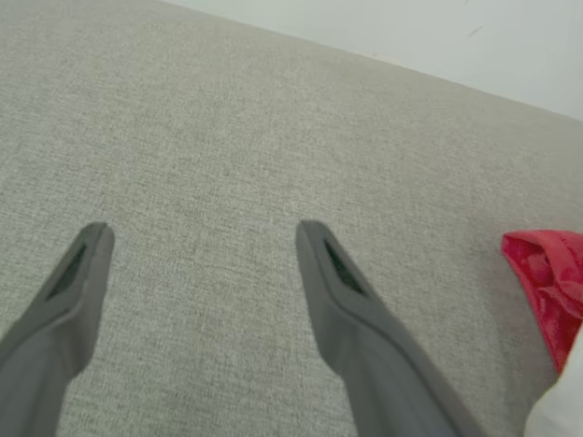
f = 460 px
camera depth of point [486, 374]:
204 mm
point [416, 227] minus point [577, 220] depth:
-51 mm
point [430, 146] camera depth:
313 mm
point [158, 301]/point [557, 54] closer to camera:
Point [158, 301]
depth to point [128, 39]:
307 mm
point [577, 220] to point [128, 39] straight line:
305 mm
